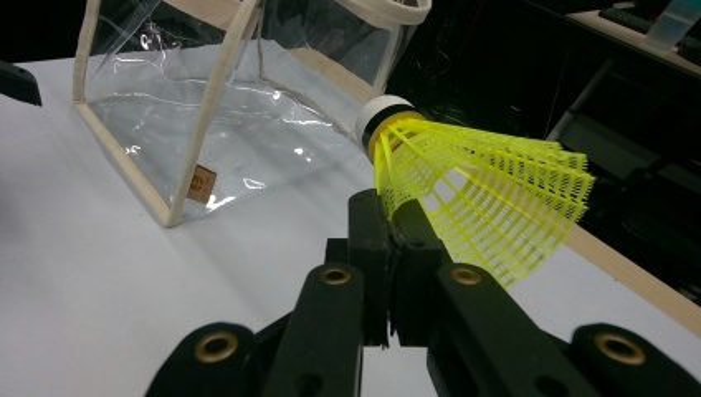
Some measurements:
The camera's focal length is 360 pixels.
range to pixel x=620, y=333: 2.3 inches
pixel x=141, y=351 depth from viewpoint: 8.8 inches
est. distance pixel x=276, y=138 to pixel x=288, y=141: 0.5 inches
